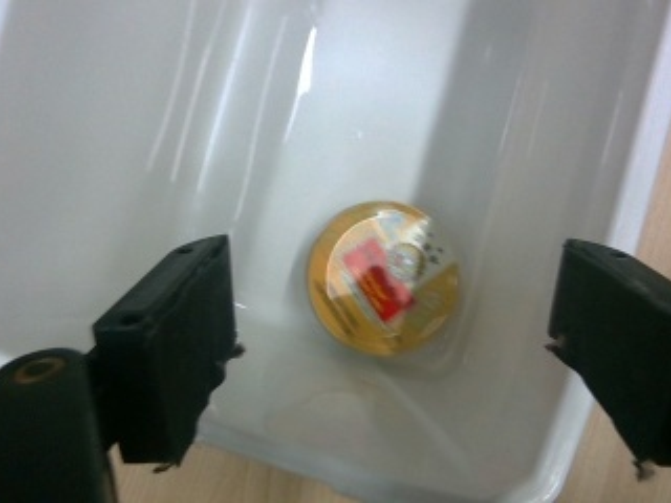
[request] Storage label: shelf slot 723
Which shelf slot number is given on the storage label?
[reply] 723
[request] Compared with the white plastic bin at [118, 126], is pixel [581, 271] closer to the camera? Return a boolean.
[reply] true
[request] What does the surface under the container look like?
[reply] It is a light brown surface that looks like wood.
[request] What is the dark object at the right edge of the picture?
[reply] A black gripper finger
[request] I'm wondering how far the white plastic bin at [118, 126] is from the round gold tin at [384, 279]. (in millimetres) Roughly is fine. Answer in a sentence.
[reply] The white plastic bin at [118, 126] lies at a distance from the round gold tin at [384, 279] of about 138 mm.
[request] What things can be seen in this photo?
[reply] A round gold item, a plastic bin, black gripper fingers and a wooden surface
